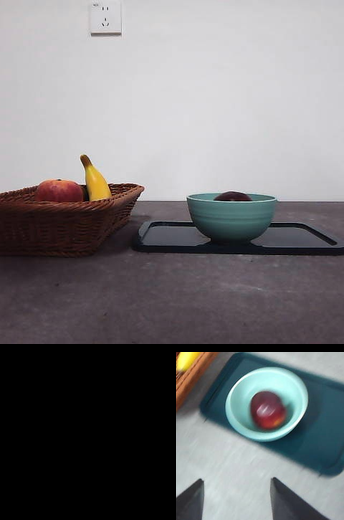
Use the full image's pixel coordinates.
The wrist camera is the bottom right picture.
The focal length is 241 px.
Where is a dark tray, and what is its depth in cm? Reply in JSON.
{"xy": [334, 423], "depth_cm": 38.7}
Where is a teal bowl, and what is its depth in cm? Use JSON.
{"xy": [240, 402], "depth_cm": 40.1}
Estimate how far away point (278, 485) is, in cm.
11.0
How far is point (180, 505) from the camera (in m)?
0.093
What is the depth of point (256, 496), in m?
0.370
